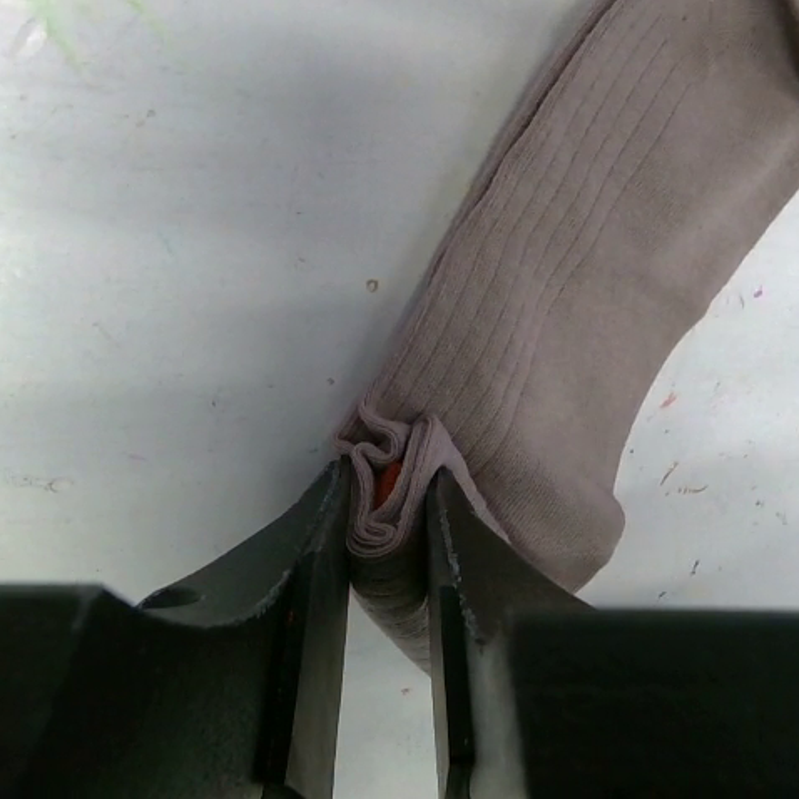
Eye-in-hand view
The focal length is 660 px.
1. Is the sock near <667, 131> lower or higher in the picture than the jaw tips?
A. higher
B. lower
A
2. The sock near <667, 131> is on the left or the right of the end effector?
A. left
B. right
B
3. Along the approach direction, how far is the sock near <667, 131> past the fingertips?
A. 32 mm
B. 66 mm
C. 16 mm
B
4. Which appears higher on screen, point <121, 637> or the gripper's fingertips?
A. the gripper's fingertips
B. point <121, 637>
A
